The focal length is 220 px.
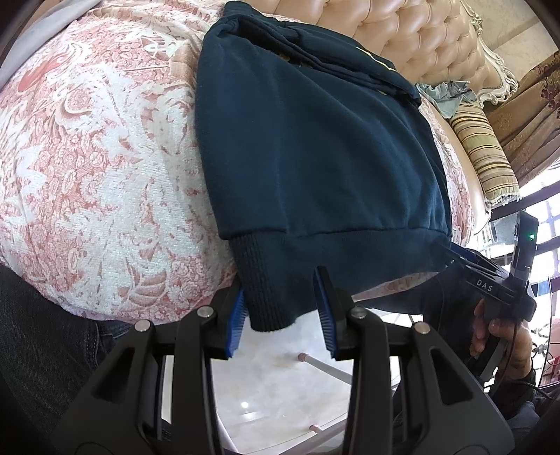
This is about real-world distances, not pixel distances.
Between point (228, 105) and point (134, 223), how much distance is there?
0.10 metres

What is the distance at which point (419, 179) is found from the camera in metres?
0.21

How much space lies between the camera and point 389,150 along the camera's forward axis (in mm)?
188

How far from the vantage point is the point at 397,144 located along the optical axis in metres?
0.21

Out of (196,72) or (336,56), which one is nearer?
(196,72)

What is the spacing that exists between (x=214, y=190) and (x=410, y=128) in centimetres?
28.3

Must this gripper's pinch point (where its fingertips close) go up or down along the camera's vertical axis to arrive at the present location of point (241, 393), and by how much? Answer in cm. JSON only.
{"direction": "down", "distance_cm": 48.4}

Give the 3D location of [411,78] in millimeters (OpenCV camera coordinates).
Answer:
(526, -576, 615)

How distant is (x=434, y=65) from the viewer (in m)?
0.53

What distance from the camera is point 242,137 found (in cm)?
13.1

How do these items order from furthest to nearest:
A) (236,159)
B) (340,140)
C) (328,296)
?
(340,140), (236,159), (328,296)

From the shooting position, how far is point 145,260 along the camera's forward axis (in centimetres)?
9.8

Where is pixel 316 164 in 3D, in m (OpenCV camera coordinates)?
(0.026, -0.043, 0.158)

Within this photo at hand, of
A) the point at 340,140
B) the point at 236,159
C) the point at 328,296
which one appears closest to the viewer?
the point at 328,296

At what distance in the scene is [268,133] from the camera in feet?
0.47

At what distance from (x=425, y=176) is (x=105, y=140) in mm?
304

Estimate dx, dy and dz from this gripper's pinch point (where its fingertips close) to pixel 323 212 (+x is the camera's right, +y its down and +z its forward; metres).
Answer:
(0.030, -0.041, 0.020)

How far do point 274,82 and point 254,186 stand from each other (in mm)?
105

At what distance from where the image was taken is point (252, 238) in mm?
115

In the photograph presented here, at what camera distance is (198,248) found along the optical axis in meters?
0.11

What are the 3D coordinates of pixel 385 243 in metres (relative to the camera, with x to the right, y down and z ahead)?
(0.087, 0.019, 0.166)

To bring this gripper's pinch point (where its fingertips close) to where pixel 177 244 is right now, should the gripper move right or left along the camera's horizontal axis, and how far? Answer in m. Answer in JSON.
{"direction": "left", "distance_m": 0.056}

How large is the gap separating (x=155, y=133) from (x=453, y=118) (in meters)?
1.03

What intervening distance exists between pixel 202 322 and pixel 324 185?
122 millimetres

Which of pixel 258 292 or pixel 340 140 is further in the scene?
pixel 340 140

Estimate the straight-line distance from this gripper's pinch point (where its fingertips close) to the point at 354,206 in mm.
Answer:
77

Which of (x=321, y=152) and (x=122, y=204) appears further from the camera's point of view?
(x=321, y=152)
